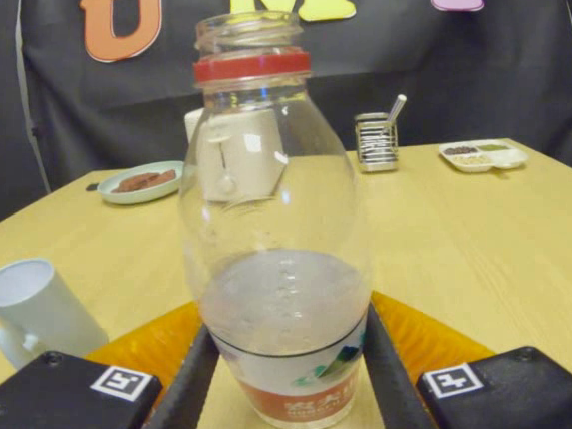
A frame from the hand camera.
1. checking depth order, the white dish at (484, 155) or the orange coaster at (147, 345) nearer the camera?
The orange coaster
2. How far away from the viewer does the metal holder at (376, 142) sit?
Approximately 560mm
3. Please compare the wooden table at (539, 270) and the white mug at (238, 159) and say which is nearer to the camera.
The white mug
4. Estimate the distance between the camera and the spot at pixel (458, 321).
Approximately 244mm
5. Distance from camera: which is greater, the spot at pixel (380, 284) or the spot at pixel (268, 187)?
The spot at pixel (380, 284)
6. The white mug at (238, 159) is how far from the orange coaster at (147, 345)?
Approximately 85mm
7. Give the depth of the spot at pixel (73, 370) relative to the camera.
Approximately 72mm
8. distance the wooden table at (539, 270) and the white dish at (484, 155)
Approximately 322mm
